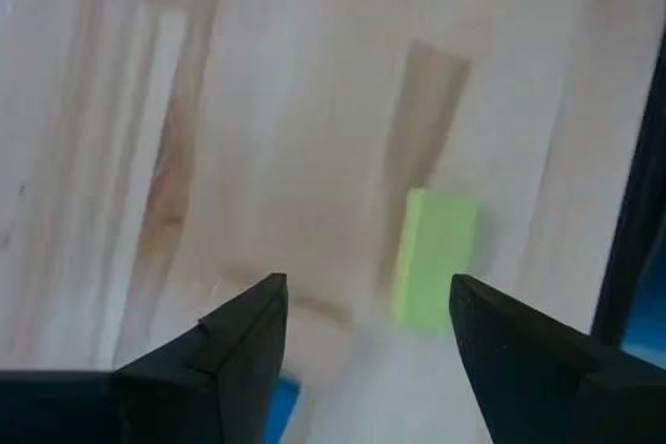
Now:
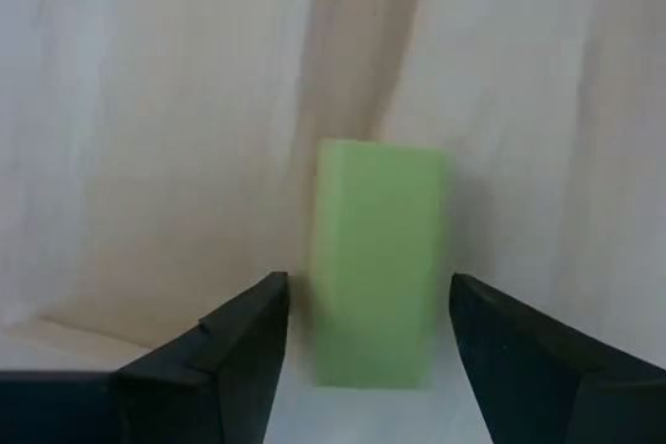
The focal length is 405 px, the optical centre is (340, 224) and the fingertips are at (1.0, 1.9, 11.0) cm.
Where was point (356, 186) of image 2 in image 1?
[427, 218]
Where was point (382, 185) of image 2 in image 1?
[441, 218]
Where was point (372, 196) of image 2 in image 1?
[435, 224]
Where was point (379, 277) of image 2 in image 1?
[436, 268]
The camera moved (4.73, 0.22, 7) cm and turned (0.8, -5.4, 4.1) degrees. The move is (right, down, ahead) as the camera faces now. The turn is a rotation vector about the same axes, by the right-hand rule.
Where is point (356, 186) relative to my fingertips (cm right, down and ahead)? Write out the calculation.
In image 1: (427, 218)
Lens distortion: small
Corrected for the turn = (427, 218) rotated by (-0.8, 5.4, -4.1) degrees = (467, 216)
Parallax in x = 467 - 356 = 111 px
Pixels from centre = 467 - 340 = 127 px
Depth = (focal length * move right - pixels from centre * move ahead) / parallax = (405 * 4.73 - 127 * 7) / 111 = (1915.65 - 889) / 111 = 1026.65 / 111 = 9.2 cm
Right of the camera = (x - centre x) * depth / focal length = (356 - 340) * 9.2 / 405 = 0.4 cm
Down from the camera = (y - centre y) * depth / focal length = (186 - 224) * 9.2 / 405 = -0.9 cm
Offset = (right, down, depth) - fingertips = (0.4, -0.9, 9.2) - (1.0, 1.9, 11.0) = (-0.6, -2.8, -1.8) cm
Between the fingers? no
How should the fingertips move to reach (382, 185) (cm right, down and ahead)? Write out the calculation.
In image 1: (441, 218)
Lens distortion: small
Corrected for the turn = (441, 218) rotated by (-0.8, 5.4, -4.1) degrees = (482, 215)
Parallax in x = 482 - 382 = 100 px
Pixels from centre = 482 - 340 = 142 px
Depth = (focal length * move right - pixels from centre * move ahead) / parallax = (405 * 4.73 - 142 * 7) / 100 = (1915.65 - 994) / 100 = 921.65 / 100 = 9.2 cm
Right of the camera = (x - centre x) * depth / focal length = (382 - 340) * 9.2 / 405 = 1.0 cm
Down from the camera = (y - centre y) * depth / focal length = (185 - 224) * 9.2 / 405 = -0.9 cm
Offset = (right, down, depth) - fingertips = (1.0, -0.9, 9.2) - (1.0, 1.9, 11.0) = (0.0, -2.8, -1.8) cm
Between the fingers? no
